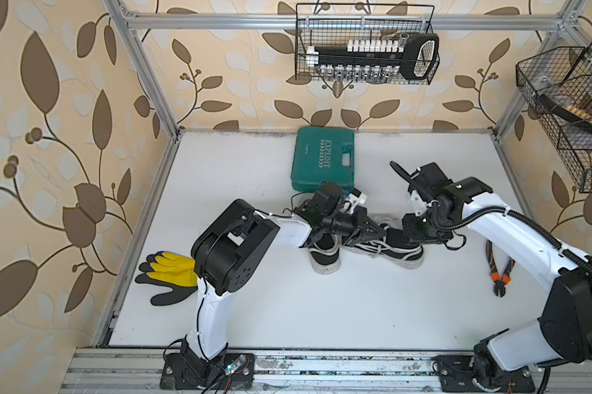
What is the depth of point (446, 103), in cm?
117.1
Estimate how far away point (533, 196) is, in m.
1.106
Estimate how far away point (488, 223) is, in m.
0.554
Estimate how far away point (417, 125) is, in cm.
125.0
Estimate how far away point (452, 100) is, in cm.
116.0
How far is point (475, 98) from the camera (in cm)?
115.5
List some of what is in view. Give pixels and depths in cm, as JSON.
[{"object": "black brush in basket", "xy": [566, 107], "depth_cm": 76.6}, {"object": "green plastic tool case", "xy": [322, 155], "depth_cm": 109.2}]
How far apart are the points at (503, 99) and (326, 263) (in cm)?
83.0
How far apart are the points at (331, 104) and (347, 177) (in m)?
0.283
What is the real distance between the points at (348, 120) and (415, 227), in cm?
56.9
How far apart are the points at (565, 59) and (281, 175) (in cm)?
86.7
